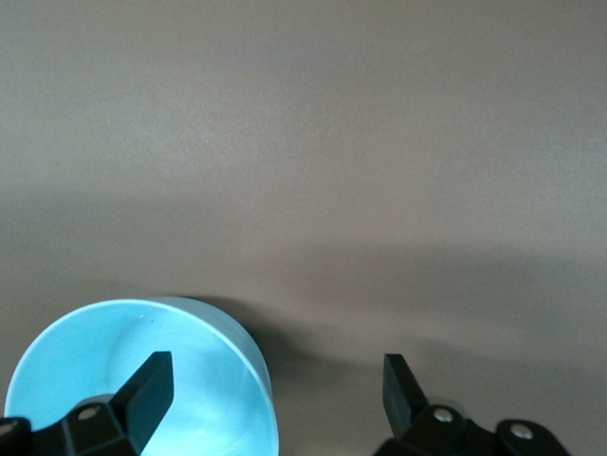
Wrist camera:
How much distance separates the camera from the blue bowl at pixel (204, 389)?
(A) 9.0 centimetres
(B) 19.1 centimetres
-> B
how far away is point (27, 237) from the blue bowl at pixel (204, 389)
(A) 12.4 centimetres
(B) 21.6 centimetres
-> A
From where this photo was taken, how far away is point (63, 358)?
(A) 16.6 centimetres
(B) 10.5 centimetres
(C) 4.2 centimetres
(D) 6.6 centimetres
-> A
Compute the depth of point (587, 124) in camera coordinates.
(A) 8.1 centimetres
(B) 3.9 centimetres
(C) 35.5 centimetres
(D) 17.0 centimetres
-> D
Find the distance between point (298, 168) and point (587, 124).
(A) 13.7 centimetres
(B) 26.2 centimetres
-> A
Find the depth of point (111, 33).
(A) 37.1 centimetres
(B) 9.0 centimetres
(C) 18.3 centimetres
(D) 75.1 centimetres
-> C
